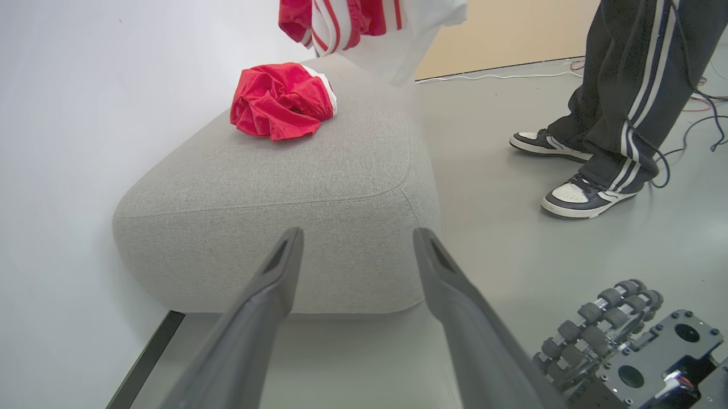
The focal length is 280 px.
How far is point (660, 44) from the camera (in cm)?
46.6
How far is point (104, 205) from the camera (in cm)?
47.7
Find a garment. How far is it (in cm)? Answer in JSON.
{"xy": [643, 97], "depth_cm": 52.2}
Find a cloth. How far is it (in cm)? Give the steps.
Pixel: (284, 101)
Endpoints: (232, 105), (335, 98)
Span in pixels = sqrt((335 - 232)**2 + (105 - 98)**2) = 103 px
Physical span ~ 17.0 cm
Depth = focal length * physical span / span in pixels = 280 * 17.0 / 103 = 46.2 cm
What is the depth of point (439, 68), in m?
1.715
